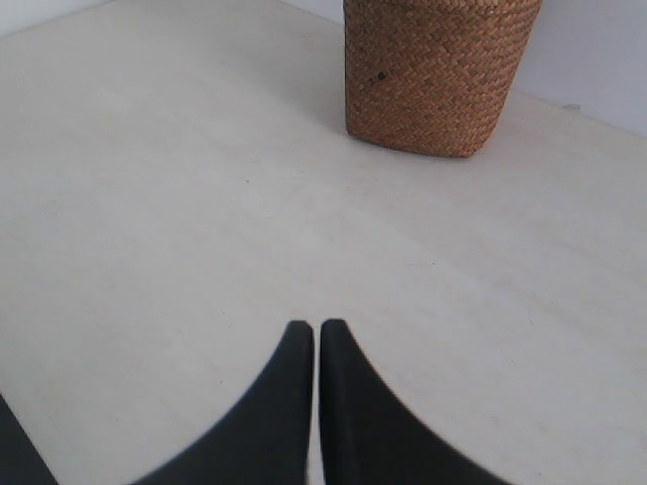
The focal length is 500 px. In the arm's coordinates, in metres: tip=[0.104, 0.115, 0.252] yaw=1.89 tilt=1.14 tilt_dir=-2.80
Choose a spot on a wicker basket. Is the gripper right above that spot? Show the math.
Wicker basket: pixel (435, 70)
Spot straight below the gripper: below the picture
Error right in the picture ≈ 0.111 m
Error up in the picture ≈ 0.389 m
Picture right, in the arm's axes = (cos(yaw), sin(yaw)) = (cos(1.89), sin(1.89)) = (-0.314, 0.949)
Picture up, in the arm's axes = (-sin(yaw), cos(yaw)) = (-0.949, -0.314)
Move = error right × picture right + error up × picture up = 0.111 × (-0.314, 0.949) + 0.389 × (-0.949, -0.314) = (-0.404, -0.017) m
Goal = tip + move = (0.104, 0.115) + (-0.404, -0.017) = (-0.300, 0.098) m
Length of the move = √((-0.404)² + (-0.017)²) = 0.404 m
Lined up (within 0.02 m)? 0.404 ≥ 0.02, so no
